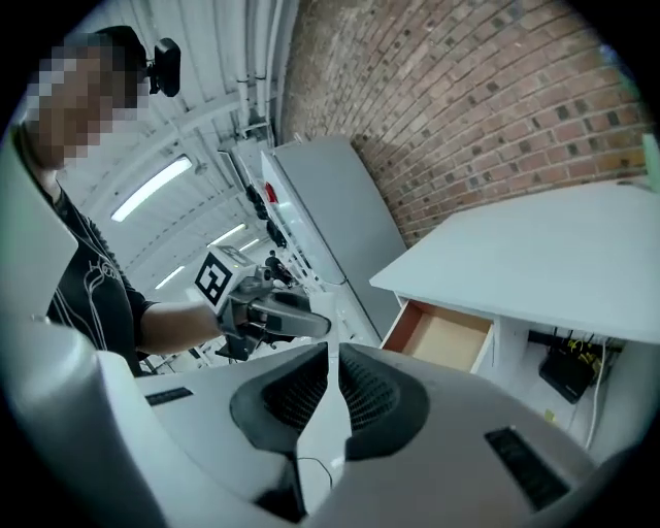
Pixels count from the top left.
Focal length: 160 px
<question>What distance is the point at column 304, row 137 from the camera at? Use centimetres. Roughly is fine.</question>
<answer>136 cm</answer>
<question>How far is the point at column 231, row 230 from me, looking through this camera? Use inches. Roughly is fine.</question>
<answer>138 in</answer>
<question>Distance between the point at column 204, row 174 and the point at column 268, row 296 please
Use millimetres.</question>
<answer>2883 mm</answer>
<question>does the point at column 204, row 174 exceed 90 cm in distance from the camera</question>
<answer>yes</answer>
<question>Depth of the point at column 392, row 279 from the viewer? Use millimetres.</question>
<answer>435 mm</answer>
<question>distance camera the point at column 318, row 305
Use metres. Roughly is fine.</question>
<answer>0.21 m</answer>
